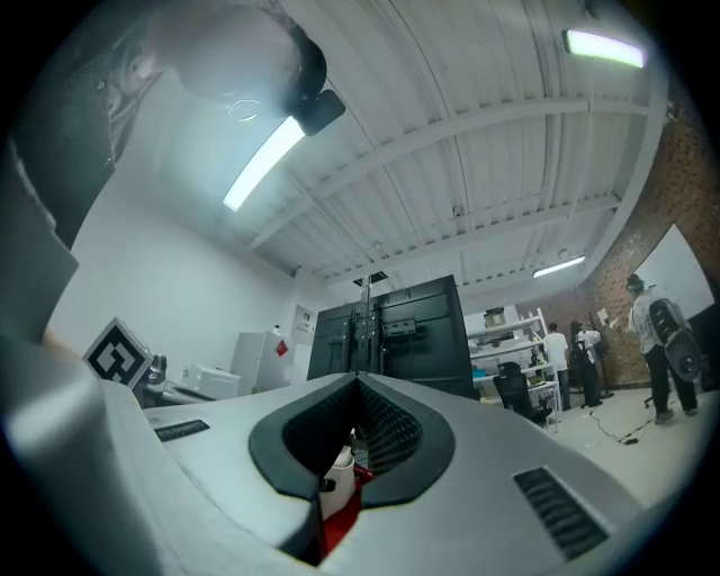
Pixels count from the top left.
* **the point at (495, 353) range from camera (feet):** 8.7
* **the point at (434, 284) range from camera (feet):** 3.4
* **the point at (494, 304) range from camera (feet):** 10.6
